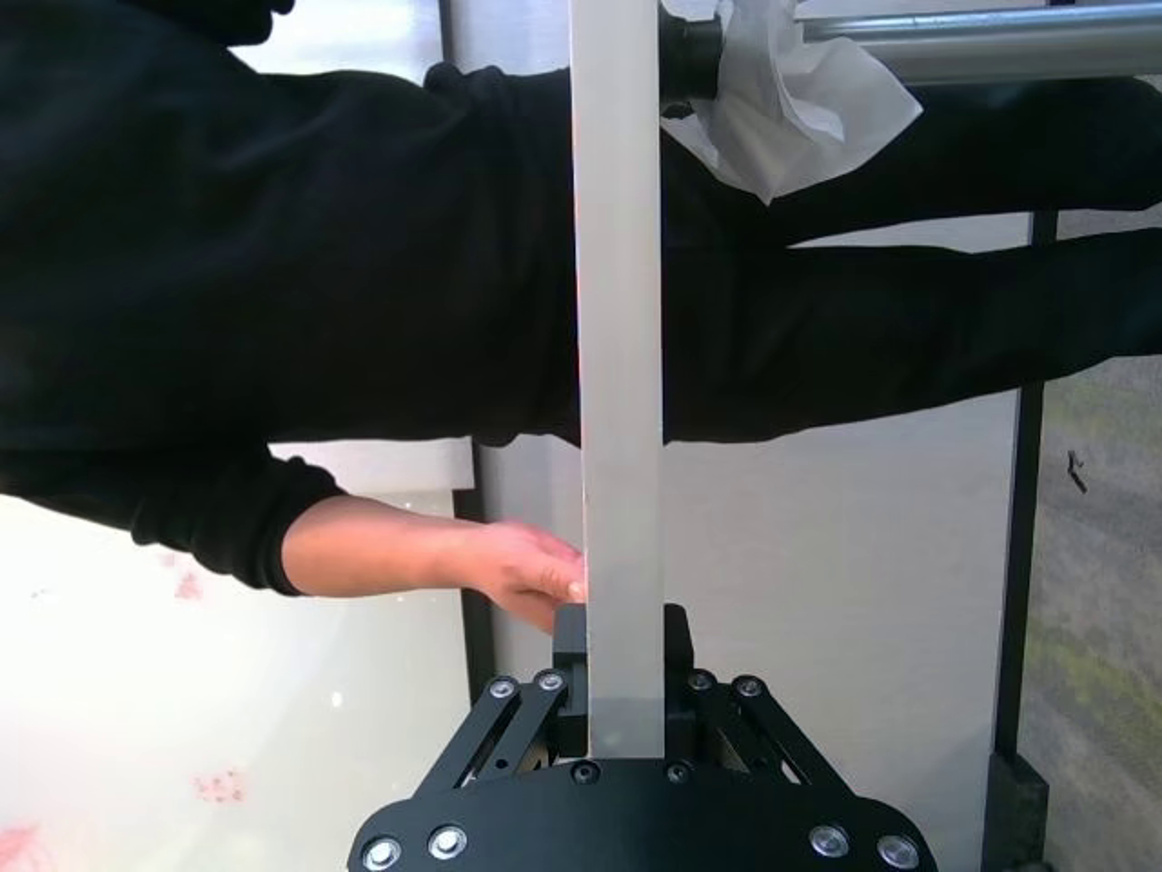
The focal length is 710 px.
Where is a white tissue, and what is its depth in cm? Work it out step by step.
Position in the image: (801, 113)
Edges: (729, 184), (832, 41)
Size in pixels = √((832 − 729)² + (184 − 41)²) = 176 px
Real size ≈ 7.0 cm
Distance = focal length × real size ÷ size in pixels = 710 × 7.0 ÷ 176 = 28.2 cm
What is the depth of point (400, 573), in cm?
51.3
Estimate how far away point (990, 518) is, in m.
1.303
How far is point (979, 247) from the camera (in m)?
1.218
